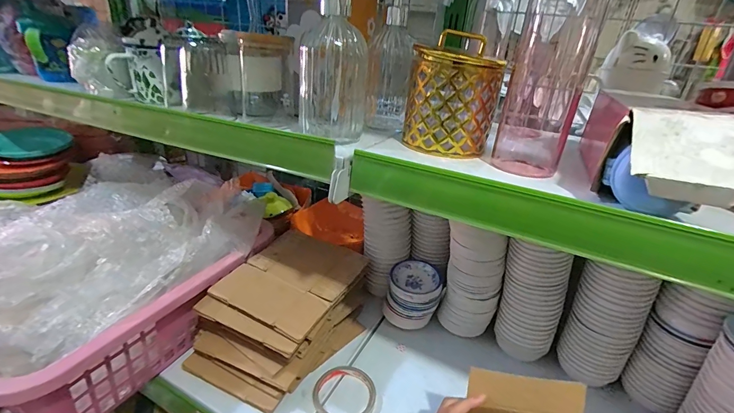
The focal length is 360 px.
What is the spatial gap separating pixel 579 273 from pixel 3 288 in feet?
2.584

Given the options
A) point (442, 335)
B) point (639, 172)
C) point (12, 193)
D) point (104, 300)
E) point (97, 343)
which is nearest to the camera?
point (639, 172)

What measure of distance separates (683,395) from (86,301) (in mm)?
794

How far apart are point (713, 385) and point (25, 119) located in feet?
5.156

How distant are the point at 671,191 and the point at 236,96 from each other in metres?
0.468

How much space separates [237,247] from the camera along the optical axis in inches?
22.45

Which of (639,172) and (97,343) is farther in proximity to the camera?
(97,343)

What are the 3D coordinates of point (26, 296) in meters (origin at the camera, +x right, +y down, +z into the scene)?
(-0.441, 0.117, 0.461)

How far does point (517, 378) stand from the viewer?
1.320ft

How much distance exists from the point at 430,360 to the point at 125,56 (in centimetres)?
65.0

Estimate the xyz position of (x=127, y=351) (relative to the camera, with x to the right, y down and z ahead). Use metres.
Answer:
(-0.302, 0.183, 0.449)

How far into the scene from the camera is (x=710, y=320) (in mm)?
428

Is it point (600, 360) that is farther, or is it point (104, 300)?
point (600, 360)

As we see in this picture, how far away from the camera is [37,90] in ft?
2.109

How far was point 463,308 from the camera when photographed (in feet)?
1.961

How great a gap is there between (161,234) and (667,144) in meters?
0.573

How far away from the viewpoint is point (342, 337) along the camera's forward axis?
23.76 inches

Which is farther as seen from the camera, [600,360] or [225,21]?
[225,21]

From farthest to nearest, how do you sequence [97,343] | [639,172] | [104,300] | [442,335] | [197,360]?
1. [442,335]
2. [197,360]
3. [104,300]
4. [97,343]
5. [639,172]

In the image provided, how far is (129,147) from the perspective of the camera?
112.8 centimetres

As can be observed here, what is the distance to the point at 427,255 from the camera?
2.181 ft

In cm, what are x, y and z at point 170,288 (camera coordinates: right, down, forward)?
(-26.8, 11.2, 48.5)

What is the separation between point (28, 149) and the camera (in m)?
0.721
